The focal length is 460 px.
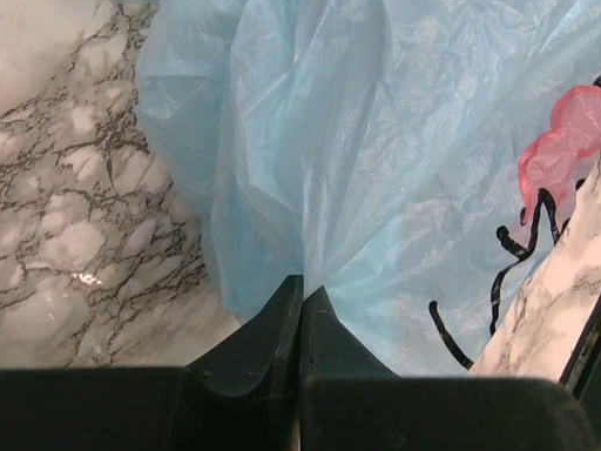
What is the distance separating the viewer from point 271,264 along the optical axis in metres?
0.152

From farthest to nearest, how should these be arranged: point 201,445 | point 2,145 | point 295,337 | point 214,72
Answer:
1. point 2,145
2. point 214,72
3. point 295,337
4. point 201,445

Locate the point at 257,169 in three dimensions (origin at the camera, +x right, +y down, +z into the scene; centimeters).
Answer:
(-1.3, -1.7, 14.2)

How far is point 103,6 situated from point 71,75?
1.80 inches

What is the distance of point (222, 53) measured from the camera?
0.532 feet

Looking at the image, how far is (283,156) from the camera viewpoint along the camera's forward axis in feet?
0.467

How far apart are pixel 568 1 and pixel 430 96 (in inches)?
2.73

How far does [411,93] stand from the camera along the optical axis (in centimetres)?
14.0

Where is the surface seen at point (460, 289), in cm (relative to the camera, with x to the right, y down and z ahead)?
(5.7, 2.3, 16.1)

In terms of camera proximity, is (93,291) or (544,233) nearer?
(544,233)

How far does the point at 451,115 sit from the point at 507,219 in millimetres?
45

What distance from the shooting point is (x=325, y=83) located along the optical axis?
0.142m

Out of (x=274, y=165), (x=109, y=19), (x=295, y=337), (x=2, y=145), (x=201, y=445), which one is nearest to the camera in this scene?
(x=201, y=445)

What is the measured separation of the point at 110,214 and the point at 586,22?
0.804ft

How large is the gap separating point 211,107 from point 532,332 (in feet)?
1.062

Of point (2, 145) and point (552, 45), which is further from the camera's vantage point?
point (2, 145)

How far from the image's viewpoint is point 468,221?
0.157 meters

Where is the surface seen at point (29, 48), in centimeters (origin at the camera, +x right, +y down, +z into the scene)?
(-14.7, -9.6, 25.7)

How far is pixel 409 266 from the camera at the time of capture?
153 millimetres

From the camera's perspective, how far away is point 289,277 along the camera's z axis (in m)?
0.143

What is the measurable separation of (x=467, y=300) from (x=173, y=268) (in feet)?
0.581

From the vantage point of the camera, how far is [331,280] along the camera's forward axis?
0.144 metres

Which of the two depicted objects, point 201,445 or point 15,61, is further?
point 15,61
